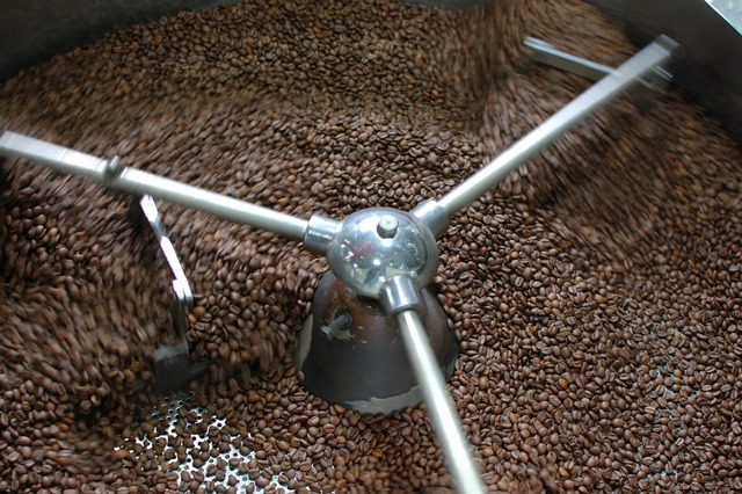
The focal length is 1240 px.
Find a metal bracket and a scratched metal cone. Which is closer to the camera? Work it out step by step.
Metal bracket: at (587, 65), depth ≈ 124.3 cm
Scratched metal cone: at (365, 350), depth ≈ 109.8 cm
Compare the depths: 109.8 < 124.3
Answer: scratched metal cone
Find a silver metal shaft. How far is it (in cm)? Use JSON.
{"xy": [560, 124], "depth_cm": 108.8}
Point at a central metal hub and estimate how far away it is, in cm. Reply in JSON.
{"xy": [382, 251], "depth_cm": 97.3}
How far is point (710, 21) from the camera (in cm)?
122.6
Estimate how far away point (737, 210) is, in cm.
124.6
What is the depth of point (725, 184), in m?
1.258
